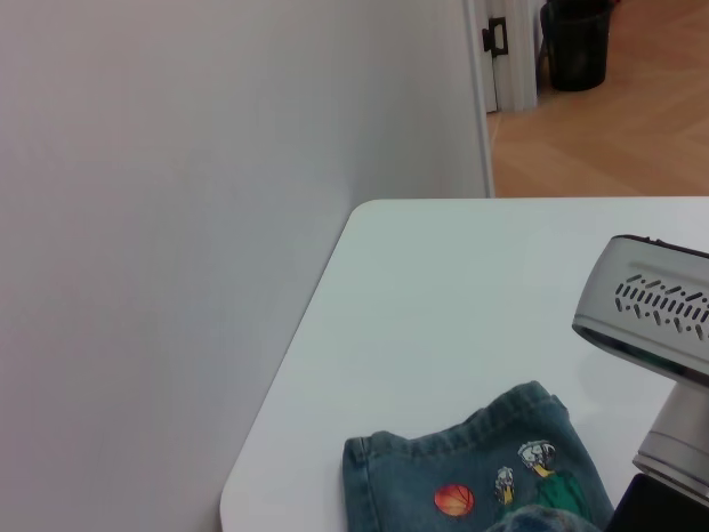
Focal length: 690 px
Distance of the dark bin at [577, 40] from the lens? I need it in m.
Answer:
The dark bin at [577, 40] sits about 2.105 metres away.
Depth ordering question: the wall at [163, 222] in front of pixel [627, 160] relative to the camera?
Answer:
yes
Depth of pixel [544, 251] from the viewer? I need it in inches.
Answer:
Looks like 26.0 inches.
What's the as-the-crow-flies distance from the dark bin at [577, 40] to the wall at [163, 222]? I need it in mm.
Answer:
My estimate is 1935 millimetres.
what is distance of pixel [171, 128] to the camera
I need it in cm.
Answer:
It's 46.6 centimetres away.
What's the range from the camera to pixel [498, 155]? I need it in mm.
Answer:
The depth is 2047 millimetres.
